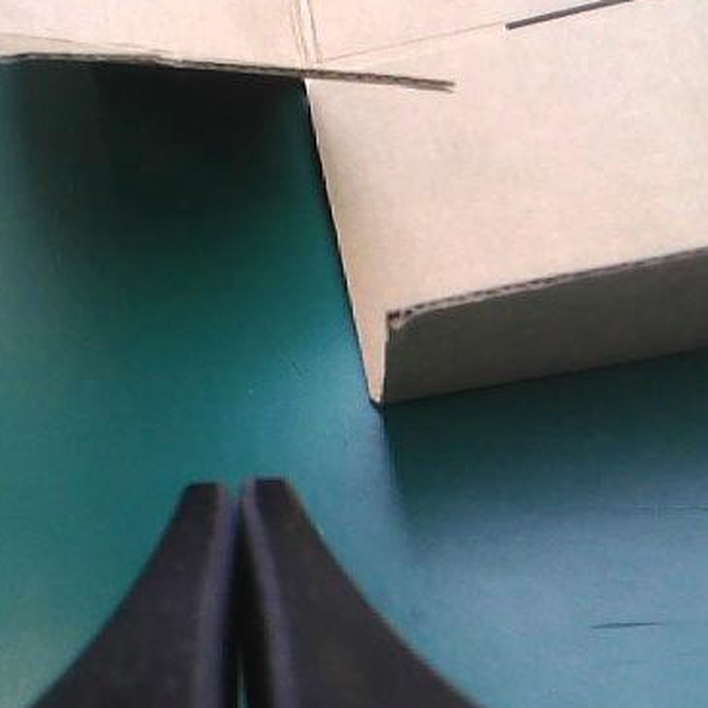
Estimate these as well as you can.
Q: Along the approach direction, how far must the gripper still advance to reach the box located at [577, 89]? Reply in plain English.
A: Projected onto the approach axis, the distance from the fingertips to the box located at [577, 89] comes to 6.5 inches.
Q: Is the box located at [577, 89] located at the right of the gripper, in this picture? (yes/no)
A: yes
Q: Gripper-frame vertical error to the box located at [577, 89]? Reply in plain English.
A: The up/down offset of the box located at [577, 89] from the tool axis, in the end effector's frame, is 1.3 inches up.
